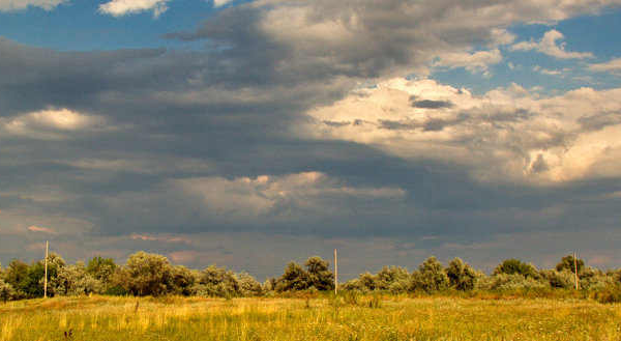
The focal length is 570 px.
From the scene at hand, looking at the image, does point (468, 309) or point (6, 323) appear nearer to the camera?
point (6, 323)

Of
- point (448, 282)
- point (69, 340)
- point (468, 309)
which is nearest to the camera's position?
point (69, 340)

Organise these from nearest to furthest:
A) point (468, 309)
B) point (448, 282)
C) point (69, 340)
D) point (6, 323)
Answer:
point (69, 340)
point (6, 323)
point (468, 309)
point (448, 282)

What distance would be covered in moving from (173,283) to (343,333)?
57948 millimetres

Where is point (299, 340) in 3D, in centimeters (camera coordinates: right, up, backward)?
(-33, -442, -1491)

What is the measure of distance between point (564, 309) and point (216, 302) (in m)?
21.2

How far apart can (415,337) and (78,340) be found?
9.95 meters

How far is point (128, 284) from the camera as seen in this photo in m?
68.5

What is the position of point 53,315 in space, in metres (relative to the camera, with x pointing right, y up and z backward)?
(-12.37, -6.98, -26.71)

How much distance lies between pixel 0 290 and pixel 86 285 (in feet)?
33.5

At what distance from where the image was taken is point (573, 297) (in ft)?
135

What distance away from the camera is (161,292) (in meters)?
68.0

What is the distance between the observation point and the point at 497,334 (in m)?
16.6

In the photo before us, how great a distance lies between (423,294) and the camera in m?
48.8

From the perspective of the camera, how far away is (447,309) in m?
29.5

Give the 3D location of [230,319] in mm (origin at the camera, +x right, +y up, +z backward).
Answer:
(-3343, -6123, -23302)

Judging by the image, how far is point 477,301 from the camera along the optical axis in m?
39.7

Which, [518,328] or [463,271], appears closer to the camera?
[518,328]

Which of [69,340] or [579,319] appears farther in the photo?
[579,319]

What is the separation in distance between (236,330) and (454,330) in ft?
23.1

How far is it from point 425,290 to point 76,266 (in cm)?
4615

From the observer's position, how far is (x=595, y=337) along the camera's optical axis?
49.6 feet

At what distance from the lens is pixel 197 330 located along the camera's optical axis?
1931cm
